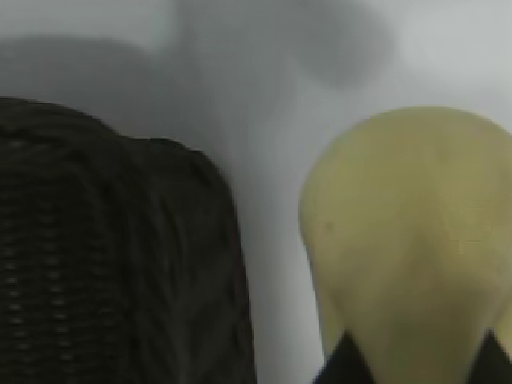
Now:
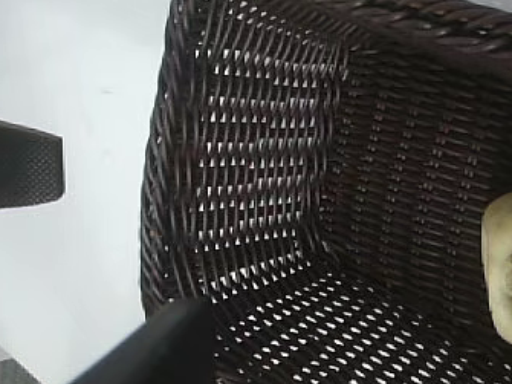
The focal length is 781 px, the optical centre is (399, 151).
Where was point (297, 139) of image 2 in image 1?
out of view
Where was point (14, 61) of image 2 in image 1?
out of view
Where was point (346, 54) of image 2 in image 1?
out of view
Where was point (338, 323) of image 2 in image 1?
out of view
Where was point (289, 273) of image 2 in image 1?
out of view
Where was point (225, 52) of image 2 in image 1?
out of view
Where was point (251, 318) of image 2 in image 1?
out of view
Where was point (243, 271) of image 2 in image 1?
out of view
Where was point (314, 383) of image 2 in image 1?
out of view
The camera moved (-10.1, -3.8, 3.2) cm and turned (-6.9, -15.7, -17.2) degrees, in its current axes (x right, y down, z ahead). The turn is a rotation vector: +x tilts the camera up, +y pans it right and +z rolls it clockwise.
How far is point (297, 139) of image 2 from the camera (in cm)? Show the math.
Same point in image 1: out of view, so can't triangulate
Depth by eye ≈ 39.3 cm
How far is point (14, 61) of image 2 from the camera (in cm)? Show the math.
Same point in image 1: out of view, so can't triangulate
Depth by eye ≈ 55.8 cm
